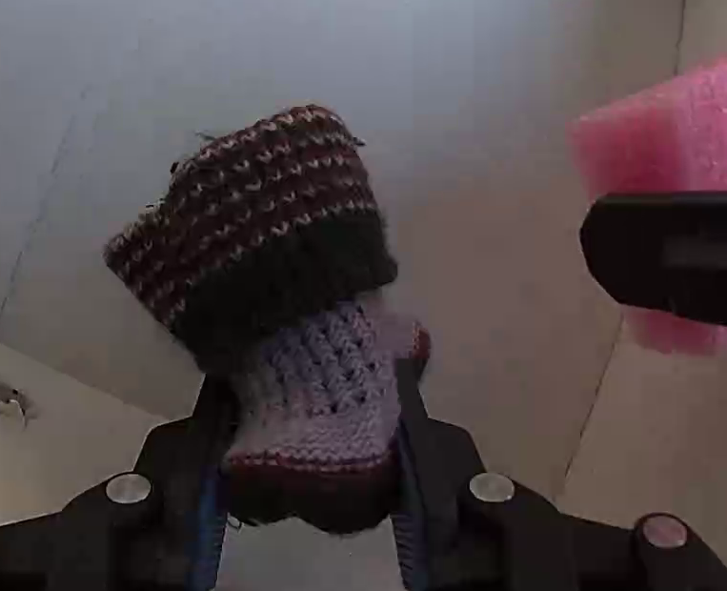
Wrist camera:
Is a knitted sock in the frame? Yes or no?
Yes
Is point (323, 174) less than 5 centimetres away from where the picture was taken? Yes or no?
No
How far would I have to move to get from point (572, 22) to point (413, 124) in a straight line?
Measured point to point, point (572, 22) and point (413, 124) are 7.4 centimetres apart.
